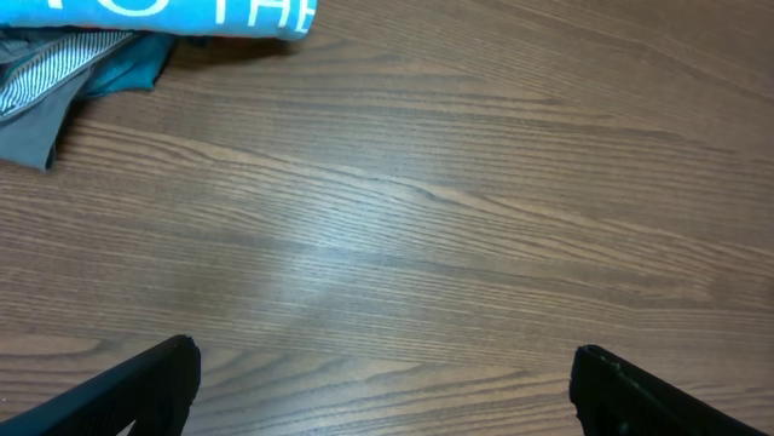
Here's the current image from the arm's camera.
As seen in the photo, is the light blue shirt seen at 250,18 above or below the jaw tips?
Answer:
above
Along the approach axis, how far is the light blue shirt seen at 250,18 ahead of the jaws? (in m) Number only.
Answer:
0.24
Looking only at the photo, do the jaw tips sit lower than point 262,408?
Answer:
no
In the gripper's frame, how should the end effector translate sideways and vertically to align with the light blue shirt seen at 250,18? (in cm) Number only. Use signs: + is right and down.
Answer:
[-10, -8]
